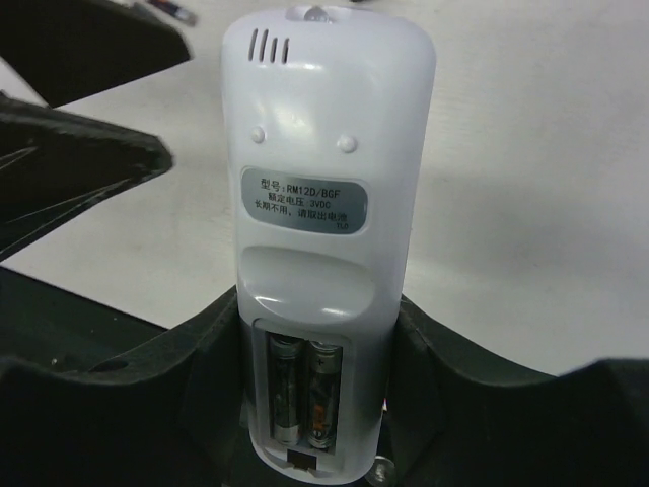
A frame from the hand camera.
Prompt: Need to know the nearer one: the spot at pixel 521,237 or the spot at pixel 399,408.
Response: the spot at pixel 399,408

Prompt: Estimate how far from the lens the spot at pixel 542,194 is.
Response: 25.5 centimetres

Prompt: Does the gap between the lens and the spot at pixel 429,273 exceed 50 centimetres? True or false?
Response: false

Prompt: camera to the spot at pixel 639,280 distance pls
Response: 24.8 centimetres

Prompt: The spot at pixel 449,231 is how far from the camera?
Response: 27.7 centimetres

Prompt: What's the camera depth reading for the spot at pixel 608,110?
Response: 23.6 centimetres

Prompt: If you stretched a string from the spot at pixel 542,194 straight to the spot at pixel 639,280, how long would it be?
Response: 8.0 centimetres

